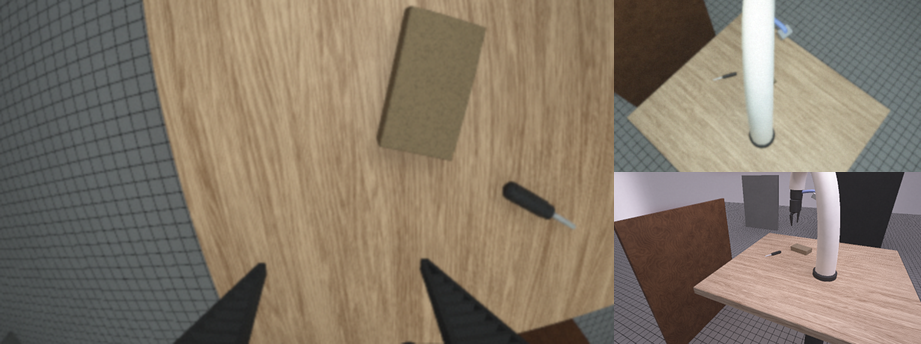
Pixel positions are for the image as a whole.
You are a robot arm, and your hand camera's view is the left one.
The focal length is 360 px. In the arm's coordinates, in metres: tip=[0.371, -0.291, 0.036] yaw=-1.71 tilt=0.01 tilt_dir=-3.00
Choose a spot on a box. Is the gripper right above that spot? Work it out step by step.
Box: at (430, 83)
Spot straight below the gripper: (340, 175)
Offset right in the image ≈ 0.058 m
Offset up in the image ≈ 0.070 m
Image right, in the arm's axes = (cos(yaw), sin(yaw)) = (cos(-1.71), sin(-1.71)) = (-0.139, -0.990)
Image up, in the arm's axes = (-sin(yaw), cos(yaw)) = (0.990, -0.139)
Move = offset right * image right + offset up * image up = 0.058 * (-0.139, -0.990) + 0.070 * (0.990, -0.139) = (0.061, -0.067) m
Goal = tip + move = (0.371, -0.291) + (0.061, -0.067) = (0.432, -0.358) m
Distance to move = sqrt(0.061^2 + (-0.067)^2) = 0.091 m
Lined up (within 0.02 m)? 0.091 >= 0.02, so no
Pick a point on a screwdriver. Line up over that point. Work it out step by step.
Screwdriver: at (533, 203)
Spot straight below the gripper: (340, 175)
Offset right in the image ≈ 0.155 m
Offset up in the image ≈ -0.022 m
Image right, in the arm's axes = (cos(yaw), sin(yaw)) = (cos(-1.71), sin(-1.71)) = (-0.139, -0.990)
Image up, in the arm's axes = (-sin(yaw), cos(yaw)) = (0.990, -0.139)
Move = offset right * image right + offset up * image up = 0.155 * (-0.139, -0.990) + (-0.022) * (0.990, -0.139) = (-0.043, -0.150) m
Goal = tip + move = (0.371, -0.291) + (-0.043, -0.150) = (0.328, -0.441) m
Distance to move = sqrt((-0.043)^2 + (-0.150)^2) = 0.156 m
Lined up before the move (within 0.02 m)? 0.156 >= 0.02, so no
